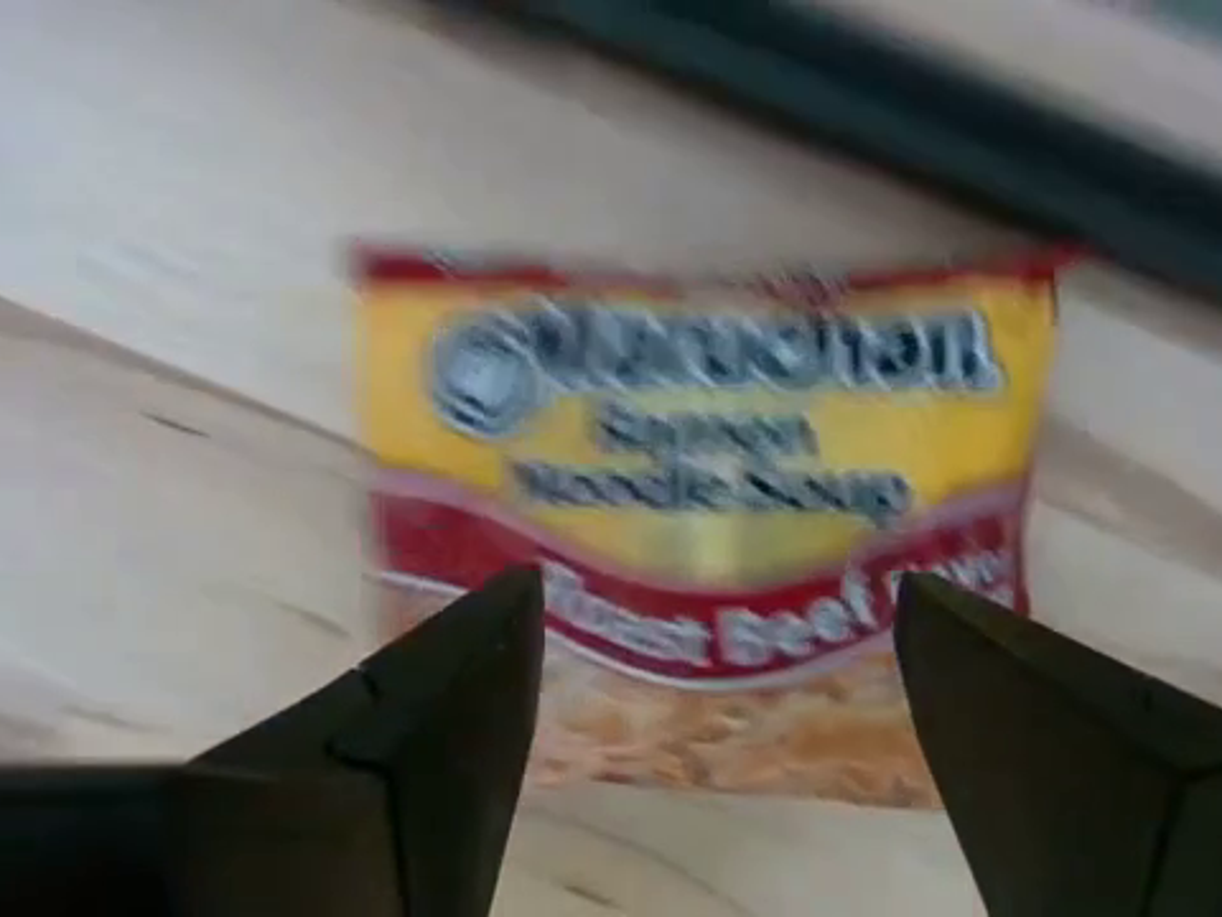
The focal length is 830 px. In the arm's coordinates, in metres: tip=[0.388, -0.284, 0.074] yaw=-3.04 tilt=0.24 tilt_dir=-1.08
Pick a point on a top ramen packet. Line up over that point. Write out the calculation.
Top ramen packet: at (734, 444)
Where the gripper would land: (728, 543)
Offset right in the image: about 0.002 m
Offset up in the image: about 0.017 m
Image right, in the arm's axes = (cos(yaw), sin(yaw)) = (cos(-3.04), sin(-3.04)) = (-0.995, -0.101)
Image up, in the arm's axes = (-sin(yaw), cos(yaw)) = (0.101, -0.995)
Move = offset right * image right + offset up * image up = 0.002 * (-0.995, -0.101) + 0.017 * (0.101, -0.995) = (0.000, -0.017) m
Goal = tip + move = (0.388, -0.284) + (0.000, -0.017) = (0.388, -0.301) m
Length of the move = sqrt(0.000^2 + (-0.017)^2) = 0.017 m
Lined up before the move (within 0.02 m)? 0.017 < 0.02, so yes
